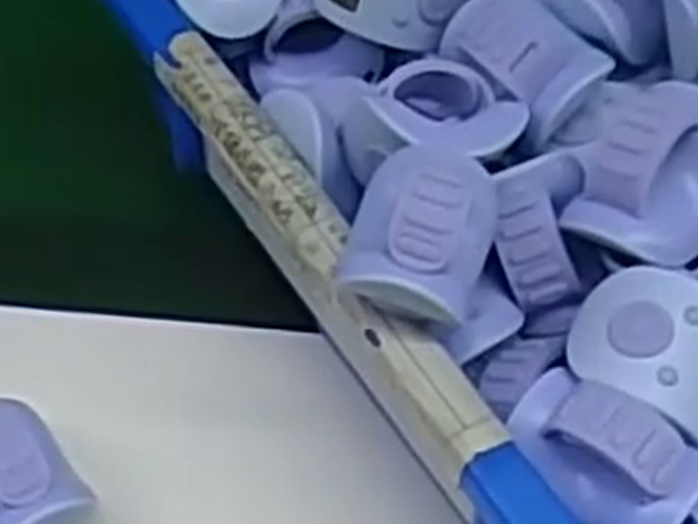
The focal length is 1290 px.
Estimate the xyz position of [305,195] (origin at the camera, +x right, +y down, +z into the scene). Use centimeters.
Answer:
(-1.0, -1.5, 30.4)

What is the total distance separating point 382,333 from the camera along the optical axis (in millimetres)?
281

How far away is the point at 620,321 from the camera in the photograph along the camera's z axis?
11.07 inches

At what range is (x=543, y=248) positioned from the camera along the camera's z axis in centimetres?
29.8

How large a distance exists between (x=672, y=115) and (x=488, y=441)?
0.275 feet

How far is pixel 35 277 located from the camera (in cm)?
168.6

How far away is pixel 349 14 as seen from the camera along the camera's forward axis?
33.7cm

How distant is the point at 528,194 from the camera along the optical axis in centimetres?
30.1

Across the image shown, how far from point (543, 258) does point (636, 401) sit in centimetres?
4.6

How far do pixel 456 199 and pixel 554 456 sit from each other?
0.059 meters

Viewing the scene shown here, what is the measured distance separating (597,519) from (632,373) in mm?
32

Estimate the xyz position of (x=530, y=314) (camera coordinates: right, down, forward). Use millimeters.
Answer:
(43, 13, 308)

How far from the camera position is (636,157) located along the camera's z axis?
28.6 centimetres

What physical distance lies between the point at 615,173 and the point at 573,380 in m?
0.046

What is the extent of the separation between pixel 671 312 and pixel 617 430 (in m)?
0.031

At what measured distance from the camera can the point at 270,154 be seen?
310 millimetres

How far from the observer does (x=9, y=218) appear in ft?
5.468

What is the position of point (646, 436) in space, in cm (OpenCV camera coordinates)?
(6.0, 3.6, 26.4)
